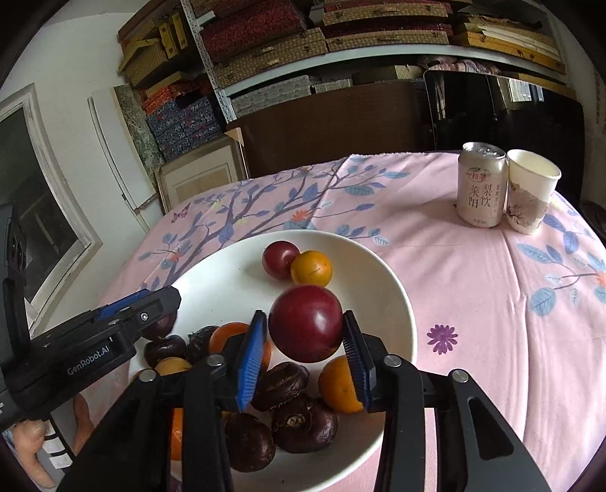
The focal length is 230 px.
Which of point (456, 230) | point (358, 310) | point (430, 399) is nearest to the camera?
point (430, 399)

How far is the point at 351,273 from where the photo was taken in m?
0.20

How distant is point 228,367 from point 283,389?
5.9 centimetres

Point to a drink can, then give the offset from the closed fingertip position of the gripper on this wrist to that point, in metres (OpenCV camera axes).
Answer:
(479, 186), offset (0.185, -0.113, 0.059)

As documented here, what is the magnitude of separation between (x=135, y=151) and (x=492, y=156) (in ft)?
5.23

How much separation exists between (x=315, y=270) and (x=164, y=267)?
0.29 meters

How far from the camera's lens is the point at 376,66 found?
2.465 ft

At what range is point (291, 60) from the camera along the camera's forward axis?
0.72 metres

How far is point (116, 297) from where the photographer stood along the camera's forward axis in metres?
0.32

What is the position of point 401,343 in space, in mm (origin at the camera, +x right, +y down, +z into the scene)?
(62, 54, 133)

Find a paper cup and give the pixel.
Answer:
(530, 189)

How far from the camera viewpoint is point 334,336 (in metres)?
0.10

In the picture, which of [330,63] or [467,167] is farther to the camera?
[330,63]

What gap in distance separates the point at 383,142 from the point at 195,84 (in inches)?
51.36

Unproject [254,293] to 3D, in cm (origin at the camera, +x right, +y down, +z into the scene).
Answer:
(-5.2, 3.6, 23.7)

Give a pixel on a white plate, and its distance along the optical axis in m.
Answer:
[382,276], 0.176 m

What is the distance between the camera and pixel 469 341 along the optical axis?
138 millimetres

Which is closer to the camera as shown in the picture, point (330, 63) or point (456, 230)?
point (456, 230)

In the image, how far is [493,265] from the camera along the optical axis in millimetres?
174

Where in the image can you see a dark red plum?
(306,329)

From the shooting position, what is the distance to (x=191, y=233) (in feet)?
1.34
